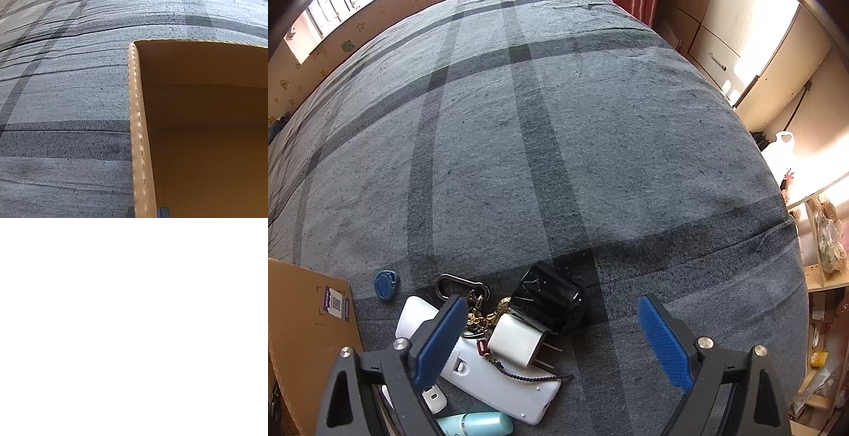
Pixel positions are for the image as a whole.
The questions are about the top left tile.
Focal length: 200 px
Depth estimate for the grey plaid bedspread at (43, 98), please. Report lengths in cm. Approx. 28.7 cm.
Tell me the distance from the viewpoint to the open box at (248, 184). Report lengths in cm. Approx. 17.3 cm.
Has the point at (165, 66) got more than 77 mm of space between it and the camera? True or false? True.
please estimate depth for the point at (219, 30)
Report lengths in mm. Approx. 375 mm.
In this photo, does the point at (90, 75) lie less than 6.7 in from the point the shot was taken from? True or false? False.
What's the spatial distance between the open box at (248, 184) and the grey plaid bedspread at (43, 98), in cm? Approx. 29.1 cm.
